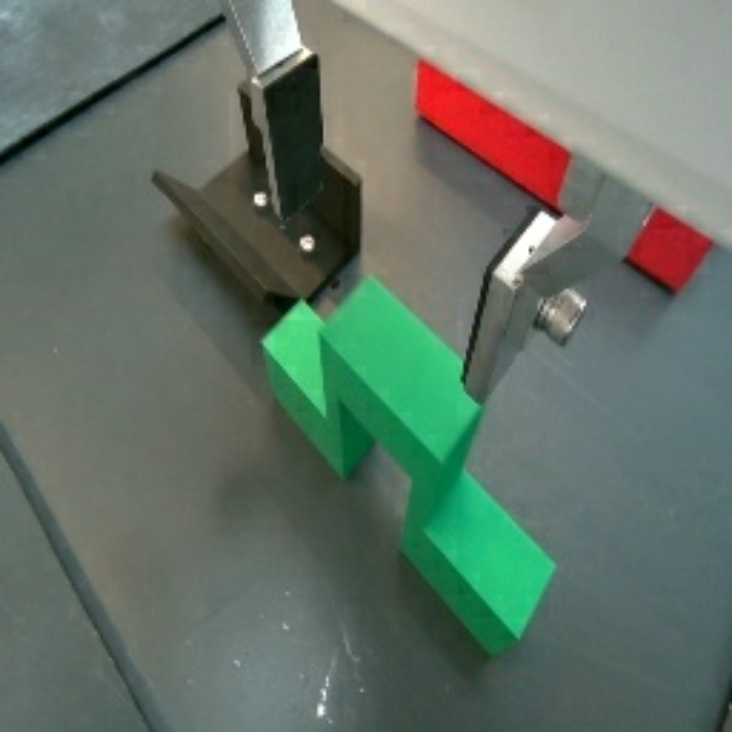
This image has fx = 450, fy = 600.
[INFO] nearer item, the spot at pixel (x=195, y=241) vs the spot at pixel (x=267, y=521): spot at pixel (x=267, y=521)
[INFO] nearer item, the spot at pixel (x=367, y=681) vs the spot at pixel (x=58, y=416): spot at pixel (x=367, y=681)
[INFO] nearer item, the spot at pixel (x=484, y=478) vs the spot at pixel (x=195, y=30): spot at pixel (x=484, y=478)
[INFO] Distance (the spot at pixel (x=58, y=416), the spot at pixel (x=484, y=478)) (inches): 10
